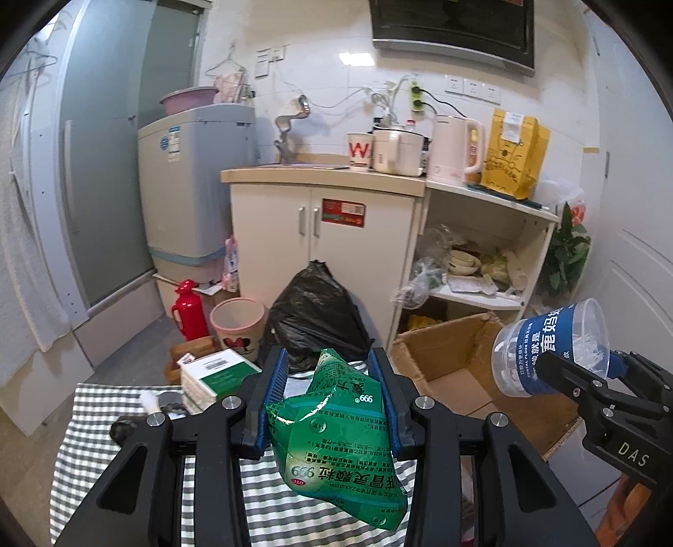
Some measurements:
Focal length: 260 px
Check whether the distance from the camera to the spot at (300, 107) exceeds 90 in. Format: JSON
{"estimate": false}
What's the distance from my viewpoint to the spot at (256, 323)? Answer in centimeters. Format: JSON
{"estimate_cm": 98.6}
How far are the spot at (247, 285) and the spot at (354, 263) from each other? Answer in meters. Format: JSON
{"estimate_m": 0.501}
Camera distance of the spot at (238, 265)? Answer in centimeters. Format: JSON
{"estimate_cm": 106.5}
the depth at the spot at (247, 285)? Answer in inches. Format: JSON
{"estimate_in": 43.3}
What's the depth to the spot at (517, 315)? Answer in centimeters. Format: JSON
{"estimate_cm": 78.4}
